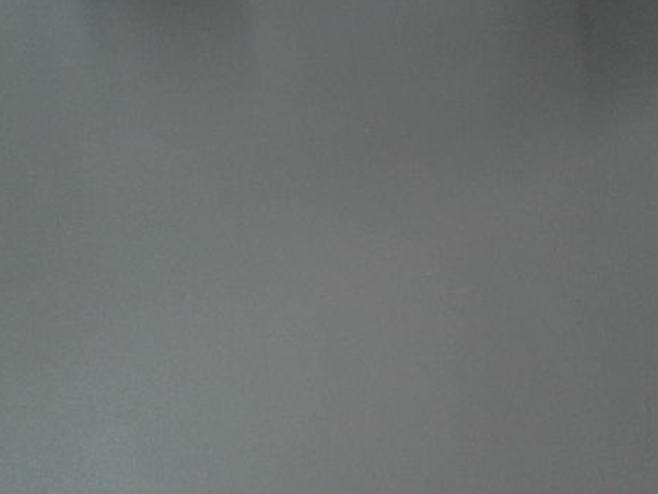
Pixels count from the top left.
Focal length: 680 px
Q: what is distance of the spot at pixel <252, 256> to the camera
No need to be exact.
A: 36 centimetres
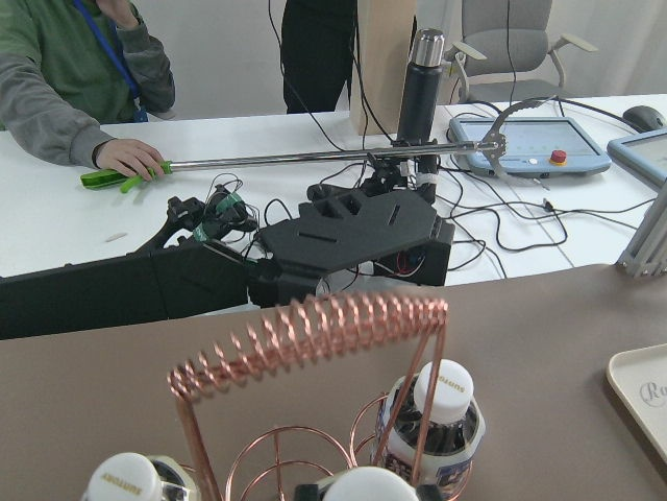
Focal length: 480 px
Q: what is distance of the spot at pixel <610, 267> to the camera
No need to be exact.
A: 69 centimetres
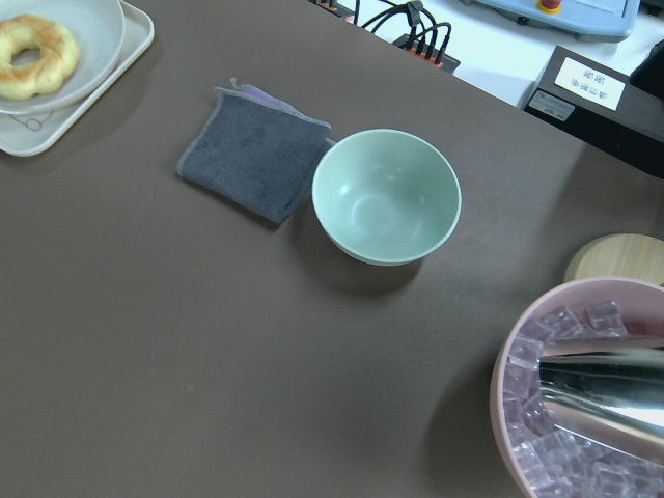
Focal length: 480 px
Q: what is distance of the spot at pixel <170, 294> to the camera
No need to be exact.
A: 45 centimetres
